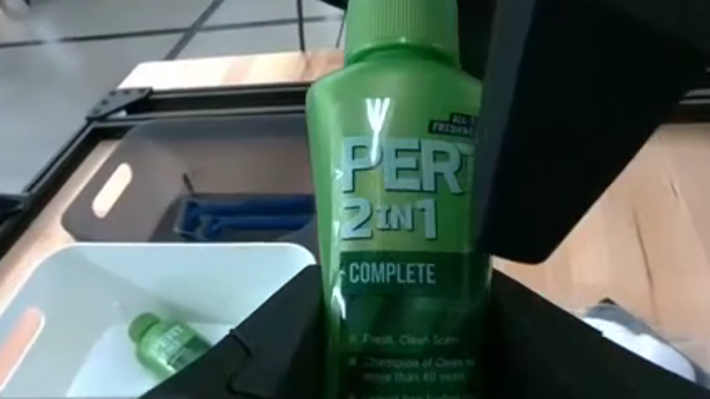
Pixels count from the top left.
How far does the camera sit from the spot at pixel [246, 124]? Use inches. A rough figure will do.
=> 22 in
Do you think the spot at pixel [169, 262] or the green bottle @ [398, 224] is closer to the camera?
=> the green bottle @ [398, 224]
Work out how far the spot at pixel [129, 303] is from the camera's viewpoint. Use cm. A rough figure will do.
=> 40 cm
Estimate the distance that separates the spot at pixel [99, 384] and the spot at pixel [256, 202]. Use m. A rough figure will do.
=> 0.18 m
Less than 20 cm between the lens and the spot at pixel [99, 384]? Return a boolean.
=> false
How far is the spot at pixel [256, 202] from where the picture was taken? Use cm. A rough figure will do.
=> 47 cm
